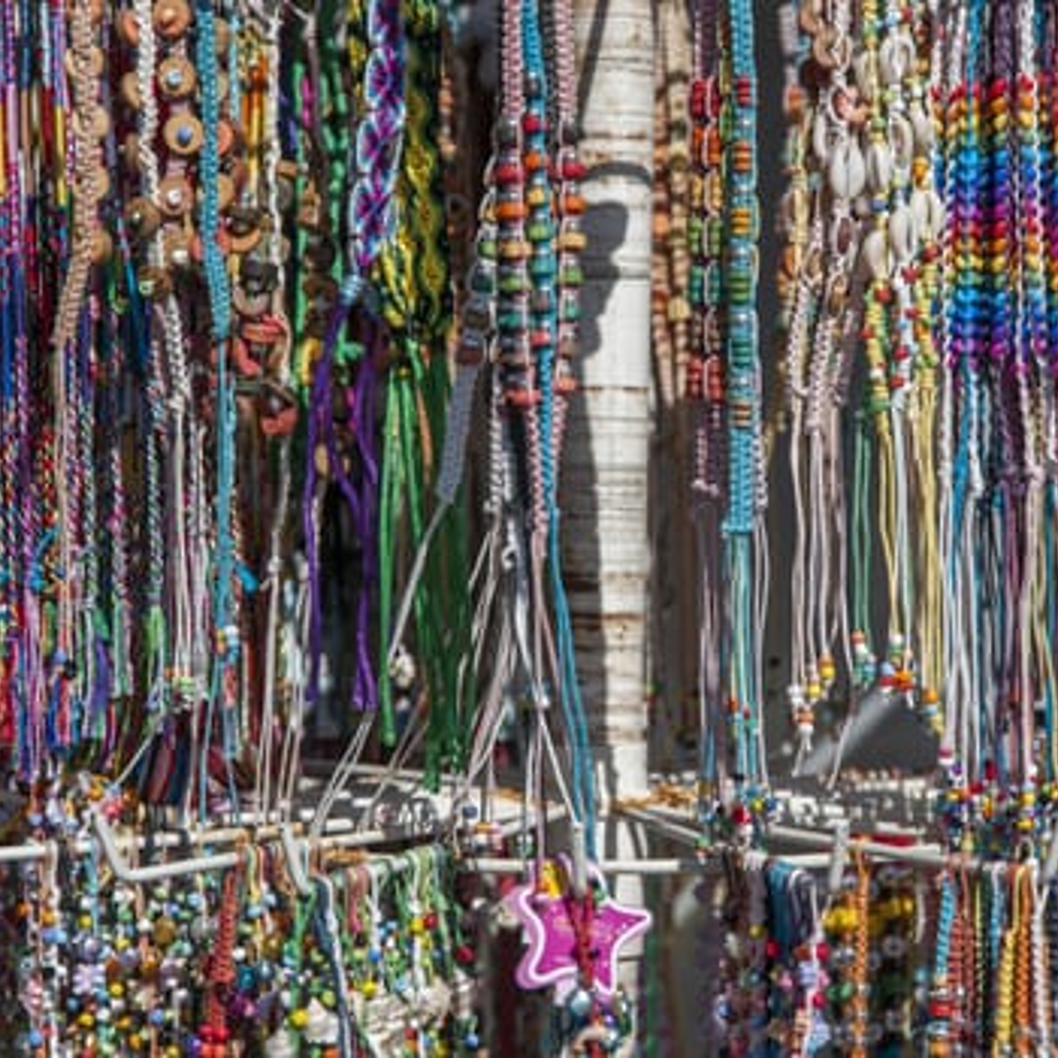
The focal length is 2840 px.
Let's figure out how wide the pendant charm at [572, 935] is. Reply in plain English.
=> I'd estimate 0.040 meters.
Estimate how far from the lens the pendant charm at [572, 935] is. Reply in plain English.
=> 0.986 meters.
